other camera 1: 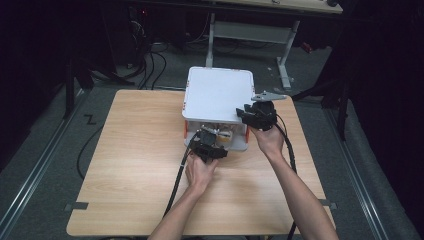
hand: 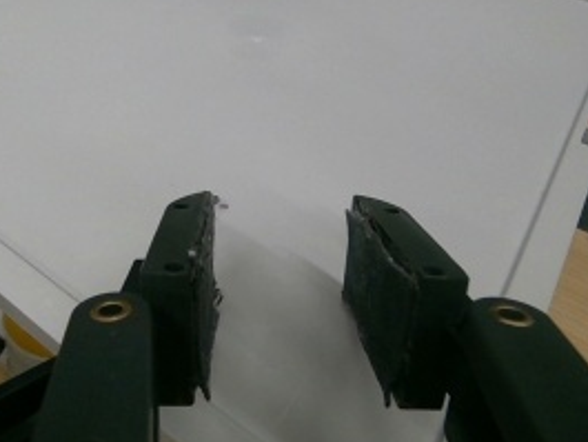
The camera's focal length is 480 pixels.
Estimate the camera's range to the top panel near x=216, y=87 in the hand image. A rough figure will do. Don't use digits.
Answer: sixteen centimetres
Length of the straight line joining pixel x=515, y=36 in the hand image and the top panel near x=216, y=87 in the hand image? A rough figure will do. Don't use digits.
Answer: thirteen centimetres
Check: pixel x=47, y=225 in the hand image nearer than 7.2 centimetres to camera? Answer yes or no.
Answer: no
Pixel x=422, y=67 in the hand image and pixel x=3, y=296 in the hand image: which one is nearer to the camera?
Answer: pixel x=3, y=296 in the hand image
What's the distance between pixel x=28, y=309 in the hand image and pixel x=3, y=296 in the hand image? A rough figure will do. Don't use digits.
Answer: one centimetre
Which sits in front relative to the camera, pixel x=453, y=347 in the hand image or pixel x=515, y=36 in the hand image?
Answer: pixel x=453, y=347 in the hand image
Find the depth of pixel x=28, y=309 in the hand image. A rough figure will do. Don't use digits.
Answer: nine centimetres
